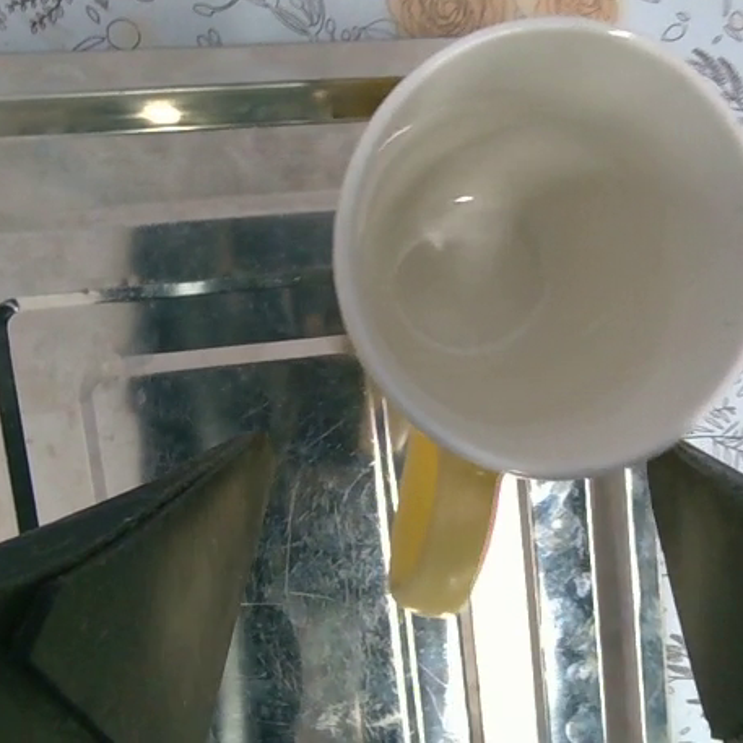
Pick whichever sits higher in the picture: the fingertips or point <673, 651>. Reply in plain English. In the picture, the fingertips appear higher than point <673, 651>.
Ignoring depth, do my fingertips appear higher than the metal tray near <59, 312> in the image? No.
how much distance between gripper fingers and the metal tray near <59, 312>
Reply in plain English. The distance from the fingertips to the metal tray near <59, 312> is 5.2 inches.
